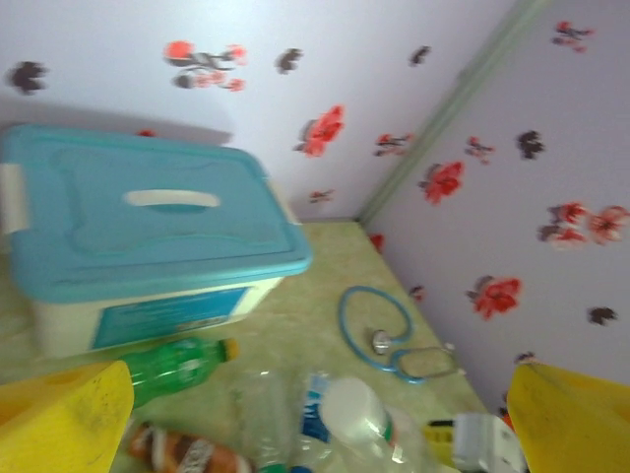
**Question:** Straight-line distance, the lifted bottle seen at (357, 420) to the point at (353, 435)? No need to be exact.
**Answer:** 1 cm.

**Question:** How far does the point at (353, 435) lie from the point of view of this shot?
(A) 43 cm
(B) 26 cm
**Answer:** B

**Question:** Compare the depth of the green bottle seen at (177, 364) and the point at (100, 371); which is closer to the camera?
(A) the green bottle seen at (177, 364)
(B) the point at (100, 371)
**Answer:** B

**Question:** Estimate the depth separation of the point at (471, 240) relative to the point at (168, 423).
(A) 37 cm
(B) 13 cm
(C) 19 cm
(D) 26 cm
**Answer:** A

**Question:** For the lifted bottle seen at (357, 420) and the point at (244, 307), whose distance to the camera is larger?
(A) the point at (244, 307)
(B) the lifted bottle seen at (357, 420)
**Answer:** A

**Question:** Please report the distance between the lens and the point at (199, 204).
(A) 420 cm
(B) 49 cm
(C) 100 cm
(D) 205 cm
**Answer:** B

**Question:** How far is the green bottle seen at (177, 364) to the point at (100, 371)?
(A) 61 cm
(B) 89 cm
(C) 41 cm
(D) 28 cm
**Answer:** C

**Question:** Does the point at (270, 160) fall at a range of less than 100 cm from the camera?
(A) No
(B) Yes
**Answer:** B

